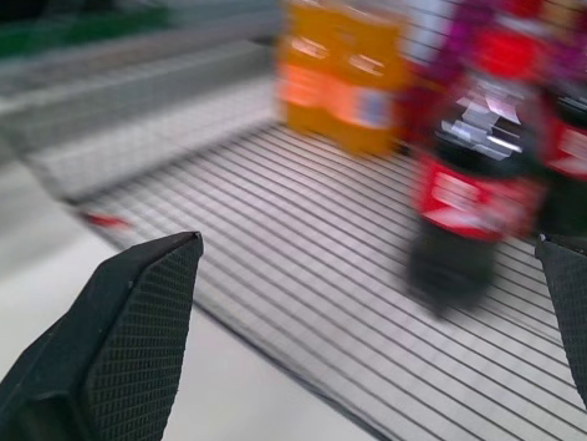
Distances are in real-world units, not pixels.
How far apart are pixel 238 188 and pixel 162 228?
0.243 feet

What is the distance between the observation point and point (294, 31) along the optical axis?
425 mm

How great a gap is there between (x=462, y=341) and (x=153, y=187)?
0.249 m

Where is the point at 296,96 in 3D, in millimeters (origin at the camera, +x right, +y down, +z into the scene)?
(3, -112, 445)

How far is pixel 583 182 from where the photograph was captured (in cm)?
30.3

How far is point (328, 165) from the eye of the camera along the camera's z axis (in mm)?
430

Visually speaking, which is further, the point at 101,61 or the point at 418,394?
the point at 101,61

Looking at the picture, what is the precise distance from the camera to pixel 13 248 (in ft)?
1.036

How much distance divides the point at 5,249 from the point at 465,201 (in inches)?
10.88

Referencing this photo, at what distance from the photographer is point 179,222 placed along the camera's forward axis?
0.349 meters

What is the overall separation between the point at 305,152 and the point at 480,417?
0.275 metres

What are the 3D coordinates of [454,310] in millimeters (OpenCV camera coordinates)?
(98, 55, 294)

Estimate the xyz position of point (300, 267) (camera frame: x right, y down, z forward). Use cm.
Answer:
(0.5, 3.0, 31.8)

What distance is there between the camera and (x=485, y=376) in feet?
0.840

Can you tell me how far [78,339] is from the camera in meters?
0.063

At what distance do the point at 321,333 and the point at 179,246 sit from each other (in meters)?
0.196

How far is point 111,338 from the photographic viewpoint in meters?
0.064

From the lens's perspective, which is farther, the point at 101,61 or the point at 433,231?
the point at 101,61

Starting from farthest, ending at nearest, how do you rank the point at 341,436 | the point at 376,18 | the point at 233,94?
1. the point at 233,94
2. the point at 376,18
3. the point at 341,436

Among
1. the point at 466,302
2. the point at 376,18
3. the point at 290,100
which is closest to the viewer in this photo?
the point at 466,302

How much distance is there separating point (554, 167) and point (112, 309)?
308 mm

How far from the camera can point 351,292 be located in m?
0.302

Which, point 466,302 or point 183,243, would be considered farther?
point 466,302
